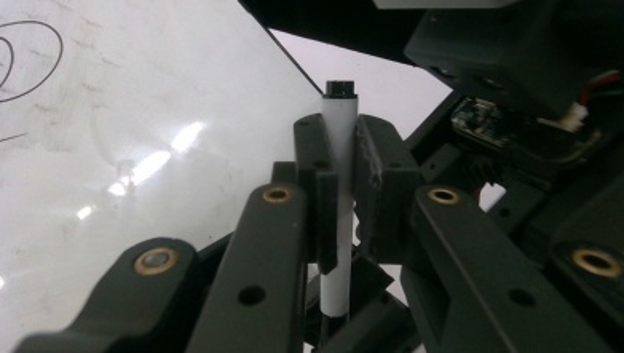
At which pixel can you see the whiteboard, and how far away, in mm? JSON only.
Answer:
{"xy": [99, 170], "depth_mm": 176}

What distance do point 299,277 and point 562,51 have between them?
0.08 m

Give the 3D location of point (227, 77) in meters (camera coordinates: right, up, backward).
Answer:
(-0.057, 0.067, -0.234)

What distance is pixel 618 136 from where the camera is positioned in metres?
0.09

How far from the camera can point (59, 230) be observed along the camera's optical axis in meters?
0.16

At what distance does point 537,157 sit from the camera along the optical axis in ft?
0.32

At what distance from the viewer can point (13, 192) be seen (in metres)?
0.15

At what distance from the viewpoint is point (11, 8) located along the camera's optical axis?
0.576 ft

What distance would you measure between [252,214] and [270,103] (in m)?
0.18

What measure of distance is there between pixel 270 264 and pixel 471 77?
0.07 m

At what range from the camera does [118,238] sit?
171 mm

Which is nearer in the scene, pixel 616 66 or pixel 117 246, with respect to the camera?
pixel 616 66

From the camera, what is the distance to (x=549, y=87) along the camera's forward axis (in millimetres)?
81

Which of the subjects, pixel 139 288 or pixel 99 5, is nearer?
pixel 139 288

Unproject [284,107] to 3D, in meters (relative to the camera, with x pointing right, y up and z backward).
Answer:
(-0.020, 0.050, -0.254)

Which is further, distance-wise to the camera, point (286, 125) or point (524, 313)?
point (286, 125)

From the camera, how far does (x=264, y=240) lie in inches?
2.62

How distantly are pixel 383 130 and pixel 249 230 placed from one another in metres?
0.06
